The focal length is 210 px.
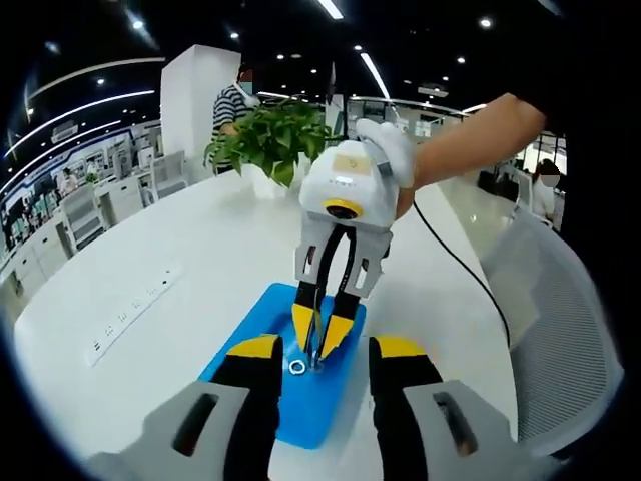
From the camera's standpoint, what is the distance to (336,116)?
5.599ft

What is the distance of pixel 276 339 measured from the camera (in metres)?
0.098

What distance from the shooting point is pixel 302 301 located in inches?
7.31

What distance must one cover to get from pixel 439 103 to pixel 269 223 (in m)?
6.465

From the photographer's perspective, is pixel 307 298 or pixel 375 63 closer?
pixel 307 298

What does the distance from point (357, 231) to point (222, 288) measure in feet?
0.836

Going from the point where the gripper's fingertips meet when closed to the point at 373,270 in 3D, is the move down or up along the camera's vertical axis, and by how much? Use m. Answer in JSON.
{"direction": "up", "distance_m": 0.033}

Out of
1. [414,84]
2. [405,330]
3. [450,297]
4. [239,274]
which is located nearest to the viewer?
[405,330]

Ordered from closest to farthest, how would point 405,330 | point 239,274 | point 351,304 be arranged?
point 351,304
point 405,330
point 239,274

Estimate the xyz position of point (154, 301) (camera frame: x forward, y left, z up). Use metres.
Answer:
(0.271, 0.299, -0.105)

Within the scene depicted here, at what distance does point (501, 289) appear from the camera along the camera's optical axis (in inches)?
12.16

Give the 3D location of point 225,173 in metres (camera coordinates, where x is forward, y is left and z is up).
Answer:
(1.111, 0.587, 0.399)

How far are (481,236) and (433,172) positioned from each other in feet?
9.001

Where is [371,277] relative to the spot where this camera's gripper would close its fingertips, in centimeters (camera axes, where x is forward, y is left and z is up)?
(6.5, -3.7, 2.7)

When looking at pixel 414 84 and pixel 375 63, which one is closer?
pixel 375 63

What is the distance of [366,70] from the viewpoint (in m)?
3.754

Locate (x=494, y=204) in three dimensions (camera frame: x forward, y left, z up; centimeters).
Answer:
(336.6, -356.3, 76.7)

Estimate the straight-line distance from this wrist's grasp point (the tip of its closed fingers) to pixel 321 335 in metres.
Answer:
0.079

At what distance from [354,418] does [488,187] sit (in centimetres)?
554.9

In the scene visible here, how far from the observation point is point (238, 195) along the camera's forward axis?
2.404 feet

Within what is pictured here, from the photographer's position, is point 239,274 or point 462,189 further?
point 462,189

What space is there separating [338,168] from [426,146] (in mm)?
157

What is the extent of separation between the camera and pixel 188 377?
0.176m

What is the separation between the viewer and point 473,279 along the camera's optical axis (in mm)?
337

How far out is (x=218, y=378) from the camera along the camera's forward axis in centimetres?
6.1

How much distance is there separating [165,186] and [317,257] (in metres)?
2.474

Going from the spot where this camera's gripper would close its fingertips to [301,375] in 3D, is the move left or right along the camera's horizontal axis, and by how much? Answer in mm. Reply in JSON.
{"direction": "left", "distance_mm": 29}
